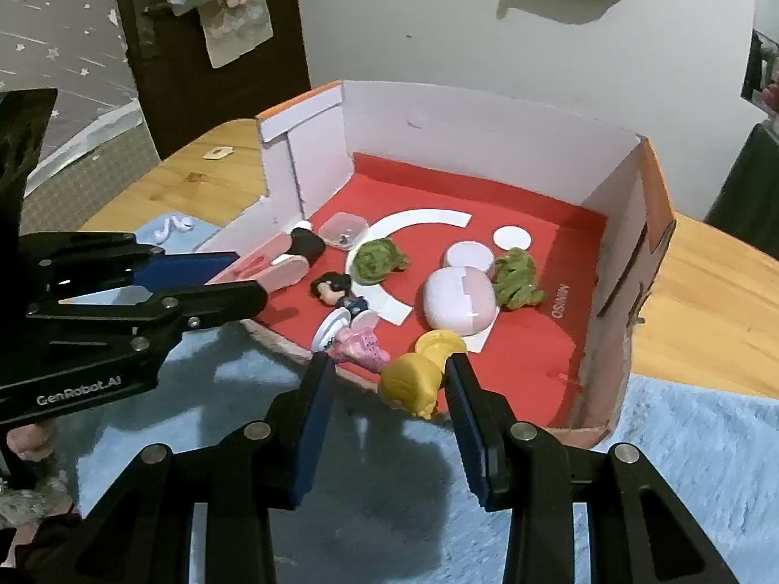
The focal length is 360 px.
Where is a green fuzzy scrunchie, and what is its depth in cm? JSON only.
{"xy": [378, 257], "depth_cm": 24.8}
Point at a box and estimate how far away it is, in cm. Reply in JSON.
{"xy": [375, 149], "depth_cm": 34.4}
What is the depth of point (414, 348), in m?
0.219
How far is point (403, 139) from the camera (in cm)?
32.3
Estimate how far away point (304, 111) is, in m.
0.279
